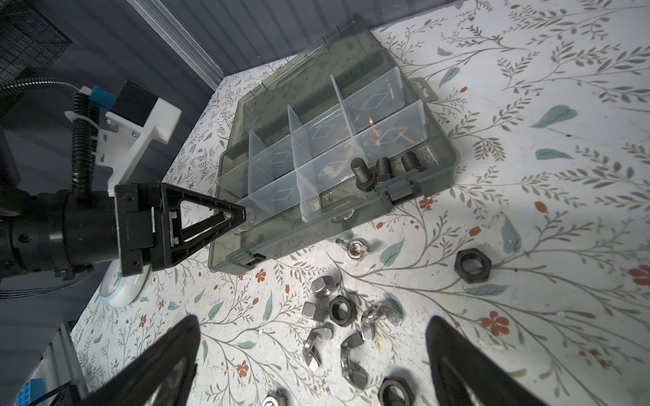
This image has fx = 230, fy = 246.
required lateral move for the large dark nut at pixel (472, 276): right
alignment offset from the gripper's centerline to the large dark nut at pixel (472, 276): 12.3 cm right, 4.3 cm down
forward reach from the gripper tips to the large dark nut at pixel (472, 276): 7.3 cm
